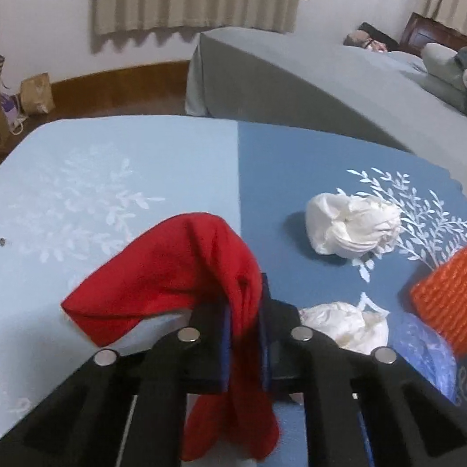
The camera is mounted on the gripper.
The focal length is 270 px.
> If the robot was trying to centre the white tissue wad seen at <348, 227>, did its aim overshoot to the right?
no
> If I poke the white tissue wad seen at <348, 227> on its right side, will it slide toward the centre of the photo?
yes
